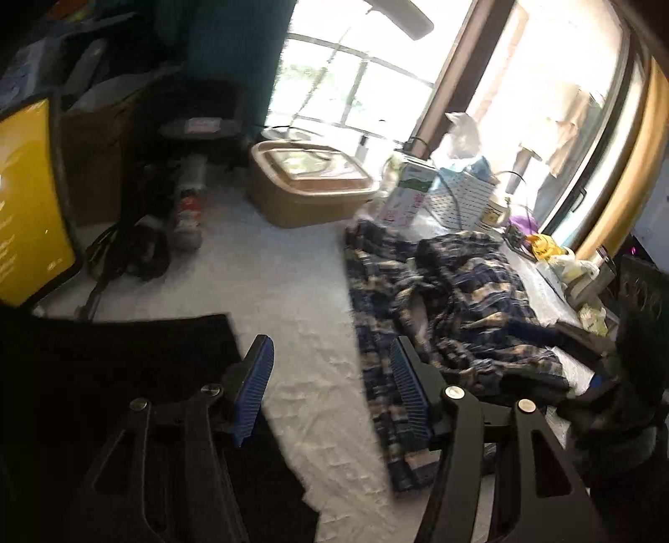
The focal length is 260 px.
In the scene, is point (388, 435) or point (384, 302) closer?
point (388, 435)

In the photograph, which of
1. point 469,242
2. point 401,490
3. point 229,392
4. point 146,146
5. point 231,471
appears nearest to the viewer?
point 229,392

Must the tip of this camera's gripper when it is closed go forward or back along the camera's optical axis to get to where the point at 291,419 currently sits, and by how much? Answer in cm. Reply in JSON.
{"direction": "forward", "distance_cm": 2.6}

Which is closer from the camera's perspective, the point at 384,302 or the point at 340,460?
the point at 340,460

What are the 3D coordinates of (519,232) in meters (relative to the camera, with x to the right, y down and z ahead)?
(0.431, -0.104, 0.475)

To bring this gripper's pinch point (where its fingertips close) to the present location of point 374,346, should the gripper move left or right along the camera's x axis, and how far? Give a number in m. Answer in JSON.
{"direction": "right", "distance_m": 0.036}

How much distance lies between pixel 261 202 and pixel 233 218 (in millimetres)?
36

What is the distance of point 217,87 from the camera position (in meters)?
0.216

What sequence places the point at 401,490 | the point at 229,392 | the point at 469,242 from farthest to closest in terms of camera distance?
the point at 469,242 > the point at 401,490 > the point at 229,392

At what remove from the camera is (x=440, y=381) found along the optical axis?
8.1cm

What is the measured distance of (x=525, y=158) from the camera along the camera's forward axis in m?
1.382

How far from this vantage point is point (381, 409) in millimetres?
178

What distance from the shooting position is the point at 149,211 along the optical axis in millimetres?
198

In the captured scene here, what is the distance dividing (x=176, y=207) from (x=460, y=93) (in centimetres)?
52.4

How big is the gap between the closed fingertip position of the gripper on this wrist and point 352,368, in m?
0.079

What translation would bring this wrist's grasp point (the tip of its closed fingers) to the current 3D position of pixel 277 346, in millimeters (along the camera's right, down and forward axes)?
(-42, 18, 61)

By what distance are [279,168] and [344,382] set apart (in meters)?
0.224

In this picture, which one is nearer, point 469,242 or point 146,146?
point 146,146

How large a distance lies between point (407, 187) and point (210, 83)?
0.292 meters

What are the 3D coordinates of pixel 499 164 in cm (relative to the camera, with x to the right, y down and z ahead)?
(140.6, -96.0, 169.3)

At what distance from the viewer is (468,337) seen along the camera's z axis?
0.214m

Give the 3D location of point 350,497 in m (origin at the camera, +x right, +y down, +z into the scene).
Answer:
(0.012, 0.148, 0.127)

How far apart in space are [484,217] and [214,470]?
567mm

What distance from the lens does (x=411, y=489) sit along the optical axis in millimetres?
136

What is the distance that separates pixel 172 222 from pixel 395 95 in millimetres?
2066

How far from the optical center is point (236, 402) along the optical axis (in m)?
0.072

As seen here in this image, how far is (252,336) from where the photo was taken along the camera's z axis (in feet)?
0.622
